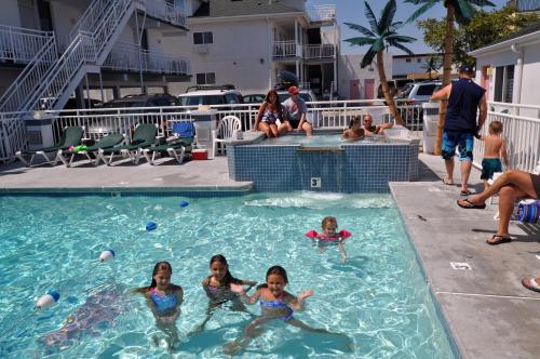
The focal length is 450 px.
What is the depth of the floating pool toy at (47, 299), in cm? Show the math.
Opposite edges: (35, 307), (59, 293)
Real size ≈ 28.2 cm
Size in pixels = sqrt((59 - 35)^2 + (307 - 293)^2) = 28 px
Distance = focal length * real size / size in pixels = 450 * 28.2 / 28 = 453.2 cm
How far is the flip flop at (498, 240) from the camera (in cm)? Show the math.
Opposite edges: (486, 240), (512, 240)
Real size ≈ 25.2 cm
Size in pixels = 512 - 486 = 26 px
Distance = focal length * real size / size in pixels = 450 * 25.2 / 26 = 436.2 cm
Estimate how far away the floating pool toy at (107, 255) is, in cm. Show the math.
Opposite edges: (98, 258), (115, 252)
Real size ≈ 21.3 cm
Size in pixels = sqrt((115 - 98)^2 + (258 - 252)^2) = 18 px
Distance = focal length * real size / size in pixels = 450 * 21.3 / 18 = 532.5 cm
